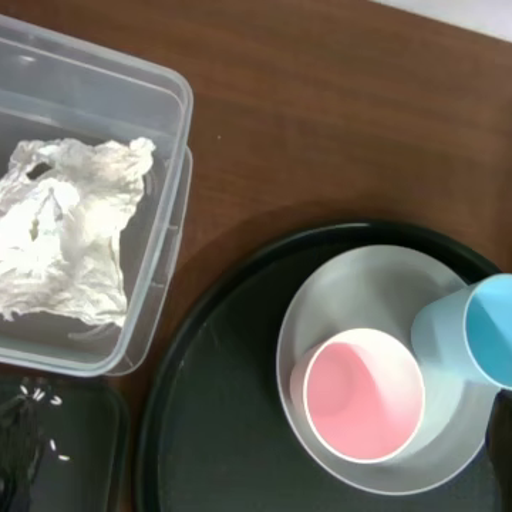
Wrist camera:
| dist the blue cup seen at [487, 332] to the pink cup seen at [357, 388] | 138 millimetres. |
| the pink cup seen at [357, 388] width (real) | 76 millimetres. |
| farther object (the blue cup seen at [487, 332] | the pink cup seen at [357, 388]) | The blue cup. |
